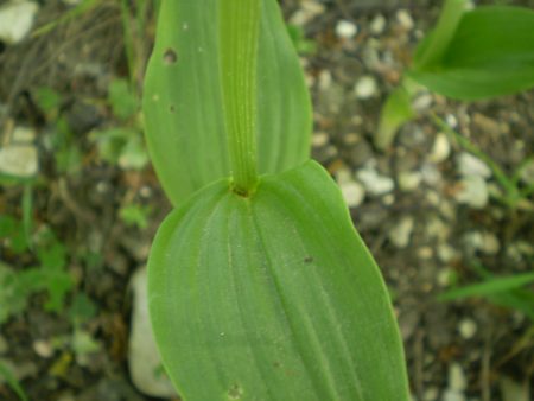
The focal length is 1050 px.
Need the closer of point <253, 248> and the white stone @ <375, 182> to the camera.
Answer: point <253, 248>
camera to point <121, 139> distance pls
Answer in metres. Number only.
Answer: 0.427
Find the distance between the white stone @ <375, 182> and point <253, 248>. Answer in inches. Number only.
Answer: 5.1
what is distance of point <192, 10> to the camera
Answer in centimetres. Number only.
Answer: 35.5
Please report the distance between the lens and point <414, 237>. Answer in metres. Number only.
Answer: 0.428
